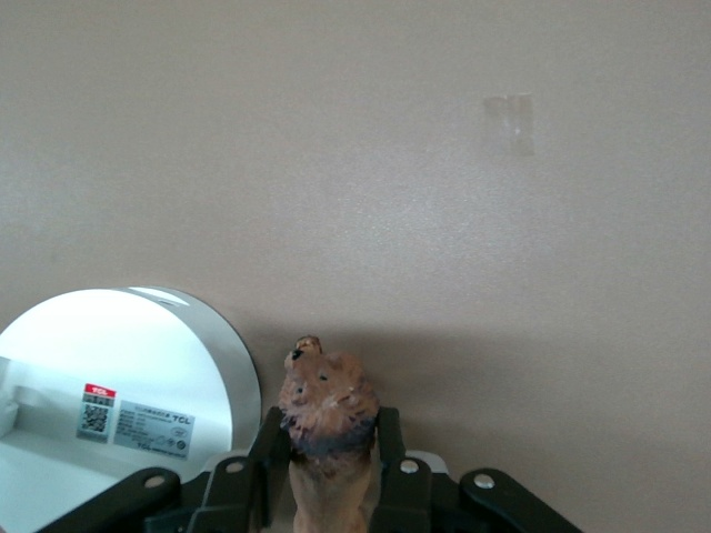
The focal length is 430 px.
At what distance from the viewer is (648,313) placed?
0.196 meters

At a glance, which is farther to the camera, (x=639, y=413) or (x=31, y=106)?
(x=31, y=106)

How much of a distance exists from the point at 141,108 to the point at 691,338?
28.5cm

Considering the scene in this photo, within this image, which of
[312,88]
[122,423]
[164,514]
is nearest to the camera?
[164,514]

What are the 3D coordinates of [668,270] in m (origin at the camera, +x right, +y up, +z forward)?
(0.142, 0.000, 0.195)

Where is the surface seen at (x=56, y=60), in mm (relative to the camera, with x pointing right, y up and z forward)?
(-155, 108, 219)

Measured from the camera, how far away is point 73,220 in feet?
0.713

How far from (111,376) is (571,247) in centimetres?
21.3

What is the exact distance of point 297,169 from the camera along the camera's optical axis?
0.209 metres

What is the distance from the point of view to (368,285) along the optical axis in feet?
0.674

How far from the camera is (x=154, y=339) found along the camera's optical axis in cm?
17.6

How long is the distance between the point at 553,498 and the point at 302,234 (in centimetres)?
17.0

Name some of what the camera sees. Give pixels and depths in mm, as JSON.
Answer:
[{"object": "lion statue", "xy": [328, 426], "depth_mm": 137}, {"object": "stand", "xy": [112, 401], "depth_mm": 186}]

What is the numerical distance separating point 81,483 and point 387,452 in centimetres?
14.0

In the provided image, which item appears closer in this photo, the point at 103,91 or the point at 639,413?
the point at 639,413

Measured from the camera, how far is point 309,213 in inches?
8.19

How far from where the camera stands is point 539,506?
9.9cm

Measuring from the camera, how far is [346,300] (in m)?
0.206
